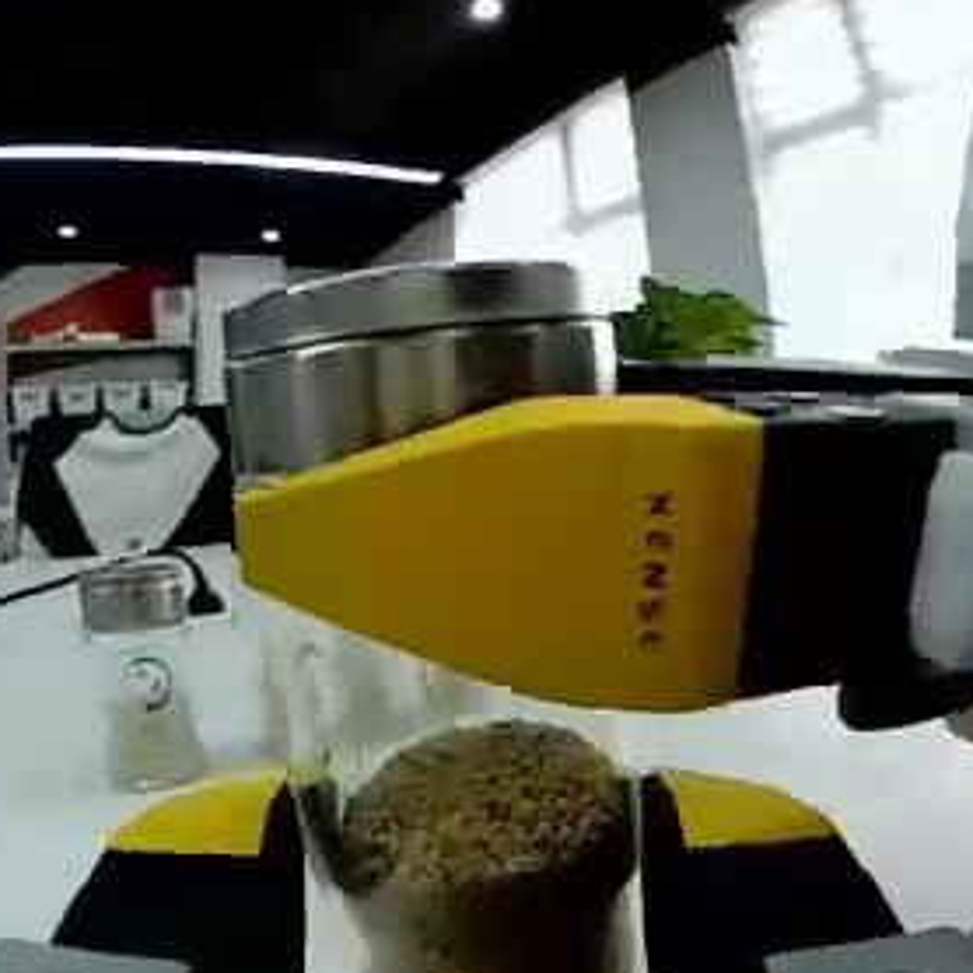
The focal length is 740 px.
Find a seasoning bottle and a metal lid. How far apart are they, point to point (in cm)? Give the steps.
Seasoning bottle: at (131, 600), depth ≈ 25.4 cm
Metal lid: at (404, 295), depth ≈ 7.3 cm
Offset in the image plane ≈ 14.3 cm
Depth offset = 25.4 − 7.3 = 18.1 cm
Straight-line distance = √(offset in the image plane² + depth offset²) = √(14.3² + 18.1²) = 23.1 cm
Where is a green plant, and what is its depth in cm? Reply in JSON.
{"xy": [677, 323], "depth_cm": 96.5}
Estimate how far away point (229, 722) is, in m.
0.334
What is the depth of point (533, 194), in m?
3.936
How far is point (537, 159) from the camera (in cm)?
387.9
